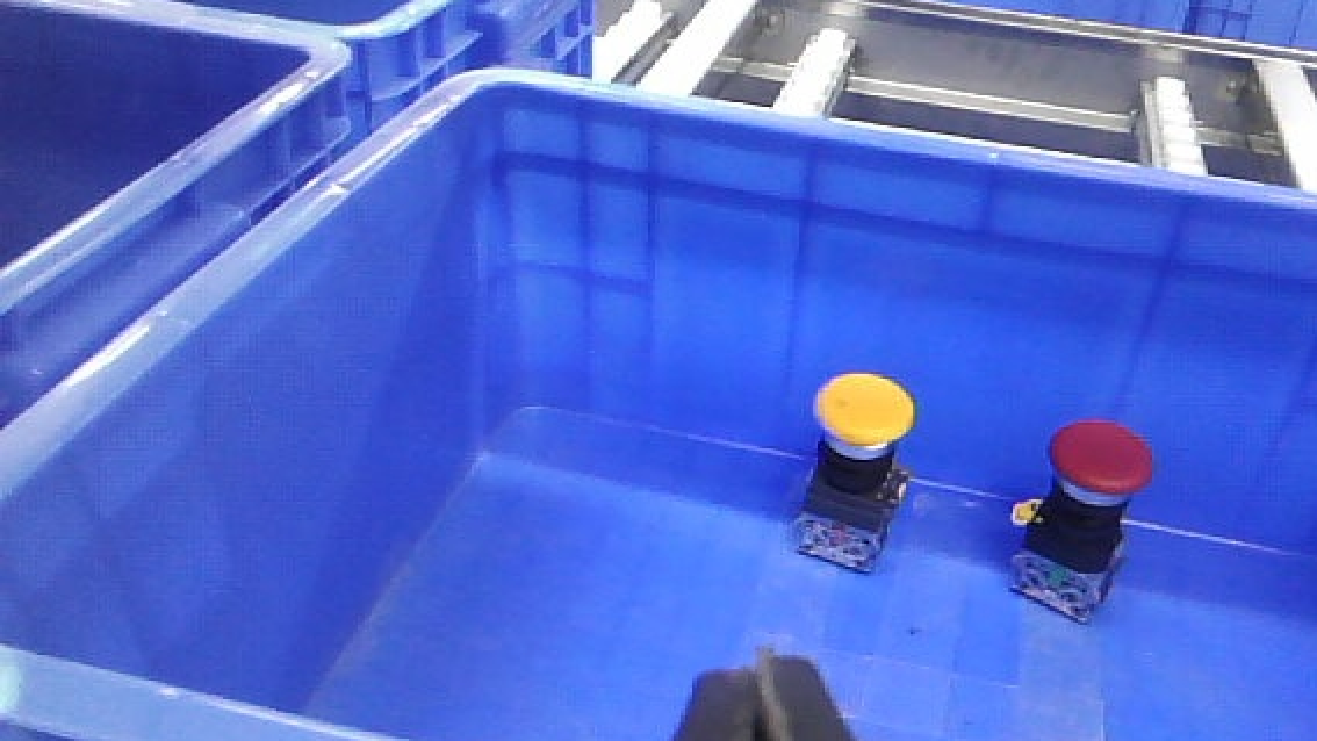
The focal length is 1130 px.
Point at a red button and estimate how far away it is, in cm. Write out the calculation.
Pixel: (1097, 454)
Edge pixels: (1051, 457), (1150, 457)
Size in pixels = 1150 − 1051 = 99 px
True size ≈ 3.6 cm
Distance from the camera = focal length × true size / size in pixels = 1130 × 3.6 / 99 = 41.1 cm
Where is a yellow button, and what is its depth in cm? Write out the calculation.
Pixel: (865, 407)
Edge pixels: (816, 408), (914, 408)
Size in pixels = 914 − 816 = 98 px
True size ≈ 3.6 cm
Distance from the camera = focal length × true size / size in pixels = 1130 × 3.6 / 98 = 41.5 cm
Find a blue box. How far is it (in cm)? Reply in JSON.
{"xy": [384, 547], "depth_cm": 42.3}
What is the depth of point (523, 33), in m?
0.590
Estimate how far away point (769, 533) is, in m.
0.474
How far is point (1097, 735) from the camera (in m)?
0.400
